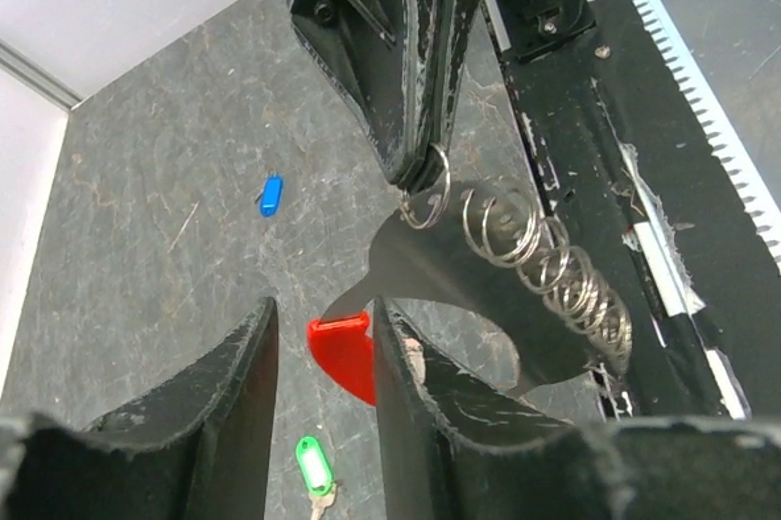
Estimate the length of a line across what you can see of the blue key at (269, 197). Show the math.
Real size: about 4.9 cm
Endpoints: (266, 217), (274, 174)
Size in the image = sqrt((274 - 266)^2 + (217 - 174)^2) = 44 px
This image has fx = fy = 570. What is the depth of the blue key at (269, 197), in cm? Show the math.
Depth = focal length * real size / size in the image = 570 * 4.9 / 44 = 63.5 cm
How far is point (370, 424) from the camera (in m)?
0.439
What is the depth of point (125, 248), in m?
0.720
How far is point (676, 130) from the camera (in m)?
0.403
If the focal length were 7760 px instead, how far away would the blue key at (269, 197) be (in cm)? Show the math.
Depth = focal length * real size / size in the image = 7760 * 4.9 / 44 = 864.2 cm
